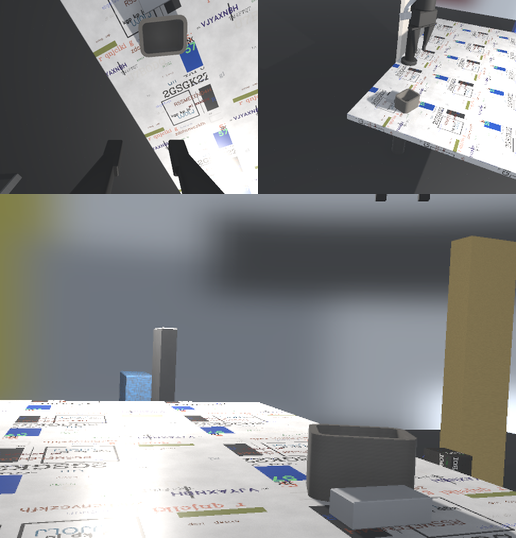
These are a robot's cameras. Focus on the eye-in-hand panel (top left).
I need to know which is nearer the camera, the surface at (46, 126) or the bin at pixel (163, 35).
Answer:
bin at pixel (163, 35)
I need to know which is nearer the camera, the surface at (60, 62) or the surface at (243, 191).
Answer:
surface at (243, 191)
I need to know which is nearer the camera, the surface at (80, 6) or the surface at (155, 132).
Answer:
surface at (80, 6)
Is the separation between the surface at (171, 100) and the camera under 30 cm?
Answer:
no
